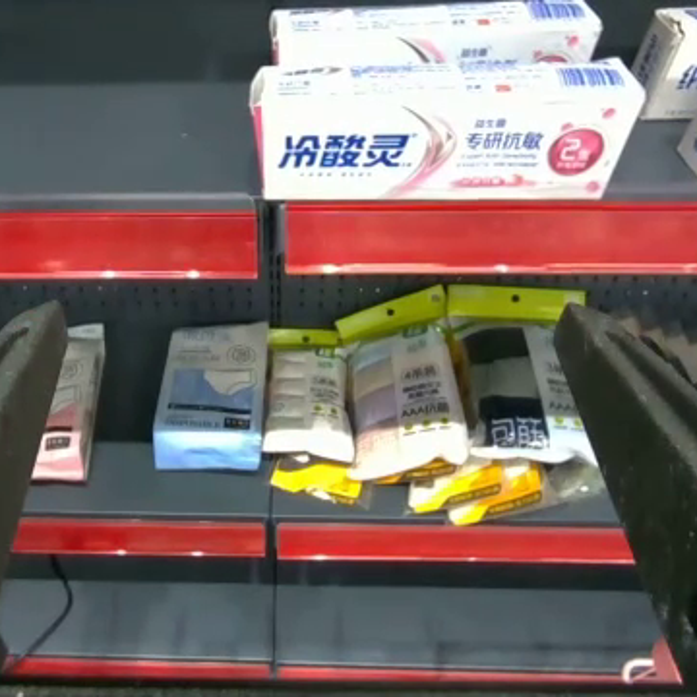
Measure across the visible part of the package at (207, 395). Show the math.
True span ≈ 11.4 cm
Edges: (161, 393), (261, 398)
Span in the image = √((261 - 161)² + (398 - 393)²) = 100 px
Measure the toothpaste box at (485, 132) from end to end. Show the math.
True span ≈ 18.8 cm
Edges: (257, 137), (630, 129)
Span in the image = √((630 - 257)² + (137 - 129)²) = 373 px
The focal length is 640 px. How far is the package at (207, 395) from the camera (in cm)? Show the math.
Depth = focal length · true span / span in the image = 640 · 11.4 / 100 = 73.0 cm
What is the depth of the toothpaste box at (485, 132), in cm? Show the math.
Depth = focal length · true span / span in the image = 640 · 18.8 / 373 = 32.3 cm
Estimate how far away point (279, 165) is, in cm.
33.2
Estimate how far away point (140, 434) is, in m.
0.756
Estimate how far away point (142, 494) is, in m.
0.707
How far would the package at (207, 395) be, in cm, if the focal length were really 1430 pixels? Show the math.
Depth = focal length · true span / span in the image = 1430 · 11.4 / 100 = 163.0 cm
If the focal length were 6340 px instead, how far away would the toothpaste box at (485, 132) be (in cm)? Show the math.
Depth = focal length · true span / span in the image = 6340 · 18.8 / 373 = 319.5 cm
